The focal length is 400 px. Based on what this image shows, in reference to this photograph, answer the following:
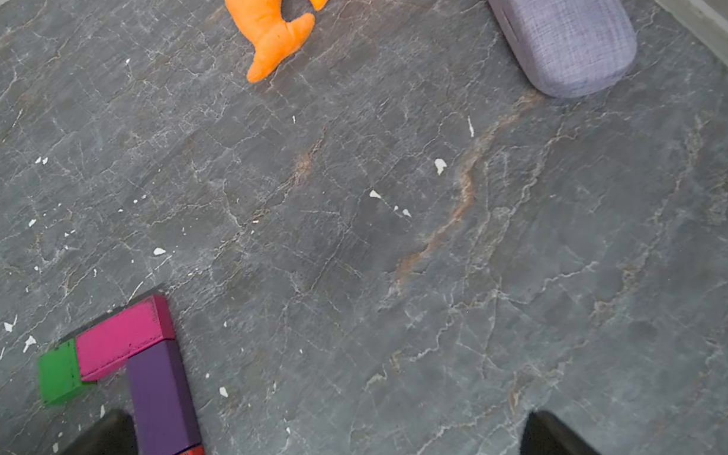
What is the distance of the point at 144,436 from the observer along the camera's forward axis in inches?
9.20

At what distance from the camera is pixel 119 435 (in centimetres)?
8.7

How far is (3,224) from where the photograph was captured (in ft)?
0.990

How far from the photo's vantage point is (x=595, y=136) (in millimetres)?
260

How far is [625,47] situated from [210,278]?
0.966 ft

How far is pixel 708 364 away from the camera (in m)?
0.223

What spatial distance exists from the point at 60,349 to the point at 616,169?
371mm

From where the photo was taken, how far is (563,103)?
0.268 m

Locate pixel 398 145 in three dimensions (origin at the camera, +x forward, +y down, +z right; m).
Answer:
(0.276, -0.054, 0.023)

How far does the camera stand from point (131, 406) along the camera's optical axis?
0.832 ft

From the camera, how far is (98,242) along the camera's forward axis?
28.7 centimetres

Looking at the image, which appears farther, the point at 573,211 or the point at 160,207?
the point at 160,207

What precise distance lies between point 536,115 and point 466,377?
16.2cm

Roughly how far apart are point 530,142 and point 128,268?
0.290m

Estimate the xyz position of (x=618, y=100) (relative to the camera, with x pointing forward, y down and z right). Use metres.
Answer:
(0.264, -0.077, 0.163)

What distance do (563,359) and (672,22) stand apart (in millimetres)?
222

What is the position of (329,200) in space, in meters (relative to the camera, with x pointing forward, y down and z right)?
(0.273, -0.018, -0.025)

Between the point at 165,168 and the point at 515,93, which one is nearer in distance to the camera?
the point at 515,93

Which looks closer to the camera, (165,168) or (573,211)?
(573,211)

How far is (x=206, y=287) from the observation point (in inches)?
10.54

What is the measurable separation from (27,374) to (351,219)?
9.76 inches
